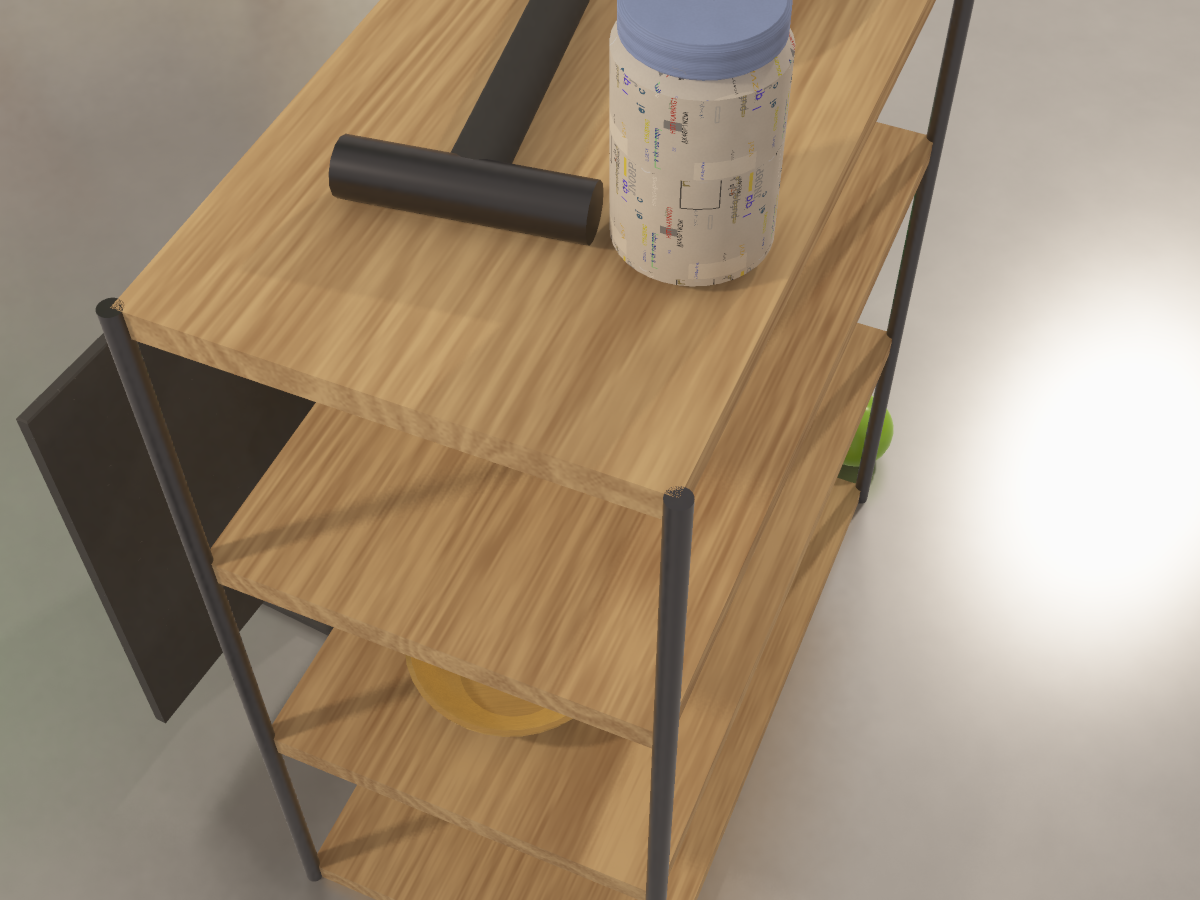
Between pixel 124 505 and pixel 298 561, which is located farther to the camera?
pixel 124 505

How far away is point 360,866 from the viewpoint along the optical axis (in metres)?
1.01

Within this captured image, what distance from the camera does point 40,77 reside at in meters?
1.57

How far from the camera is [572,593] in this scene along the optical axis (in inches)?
28.73

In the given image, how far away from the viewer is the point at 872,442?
3.808 feet

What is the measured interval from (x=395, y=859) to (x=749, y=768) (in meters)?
0.25

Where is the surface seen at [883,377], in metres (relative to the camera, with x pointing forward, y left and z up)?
(1.104, -0.205, 0.052)

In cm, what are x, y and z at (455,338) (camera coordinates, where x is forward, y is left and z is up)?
(59.5, 5.6, 4.3)

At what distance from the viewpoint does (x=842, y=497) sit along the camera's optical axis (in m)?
1.20

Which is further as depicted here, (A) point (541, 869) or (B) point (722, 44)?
(A) point (541, 869)

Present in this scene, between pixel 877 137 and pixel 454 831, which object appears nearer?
pixel 877 137

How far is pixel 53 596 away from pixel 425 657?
560 millimetres

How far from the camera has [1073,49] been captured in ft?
5.22

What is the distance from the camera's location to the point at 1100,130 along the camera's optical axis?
1.51 metres

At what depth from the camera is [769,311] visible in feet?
1.98

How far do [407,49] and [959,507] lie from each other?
0.67m

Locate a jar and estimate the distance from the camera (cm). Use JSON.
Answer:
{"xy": [697, 134], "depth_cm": 54.5}

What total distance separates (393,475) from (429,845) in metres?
0.35
